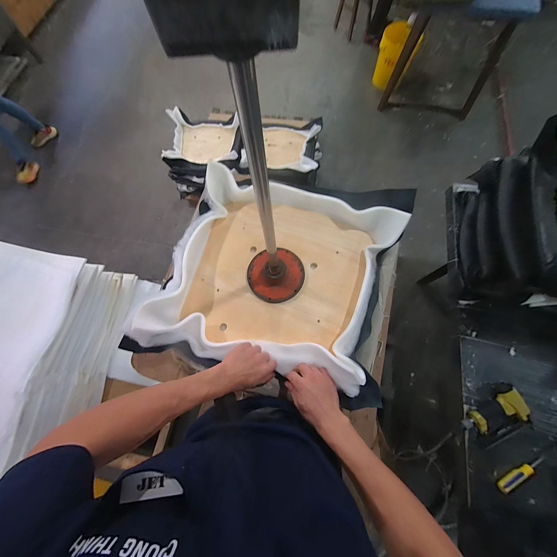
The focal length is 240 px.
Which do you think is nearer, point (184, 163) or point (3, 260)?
point (3, 260)

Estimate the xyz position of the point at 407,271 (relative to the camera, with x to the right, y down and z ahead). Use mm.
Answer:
(1041, -61, 1944)

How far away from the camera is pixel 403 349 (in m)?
1.725

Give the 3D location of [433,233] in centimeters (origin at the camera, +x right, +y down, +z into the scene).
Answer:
(121.9, -35.5, 189.2)

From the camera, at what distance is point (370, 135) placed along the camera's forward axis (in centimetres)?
229.2

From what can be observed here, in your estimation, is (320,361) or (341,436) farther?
(320,361)

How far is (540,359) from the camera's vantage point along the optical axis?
0.839 m

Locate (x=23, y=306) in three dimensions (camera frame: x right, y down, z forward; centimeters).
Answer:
(-133.8, 14.8, 125.9)

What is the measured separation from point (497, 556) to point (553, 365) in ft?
1.978

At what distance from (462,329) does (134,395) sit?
3.519ft

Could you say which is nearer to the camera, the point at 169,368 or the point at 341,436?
the point at 341,436

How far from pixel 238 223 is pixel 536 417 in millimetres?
1152

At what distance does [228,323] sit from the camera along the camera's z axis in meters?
0.600

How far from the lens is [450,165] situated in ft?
6.330

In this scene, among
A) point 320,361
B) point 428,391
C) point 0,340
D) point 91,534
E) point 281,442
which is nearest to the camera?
point 91,534

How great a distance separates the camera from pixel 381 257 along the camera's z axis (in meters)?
0.625

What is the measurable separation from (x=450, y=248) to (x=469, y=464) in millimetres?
796

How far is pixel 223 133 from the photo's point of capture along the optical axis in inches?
66.75

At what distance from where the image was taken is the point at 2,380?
4.062ft

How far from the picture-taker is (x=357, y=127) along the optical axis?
2.312 meters

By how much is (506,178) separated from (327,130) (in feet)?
6.149

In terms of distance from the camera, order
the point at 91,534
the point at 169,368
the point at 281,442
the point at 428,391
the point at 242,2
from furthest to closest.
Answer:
the point at 428,391
the point at 169,368
the point at 281,442
the point at 91,534
the point at 242,2

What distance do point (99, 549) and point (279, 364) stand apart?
388mm
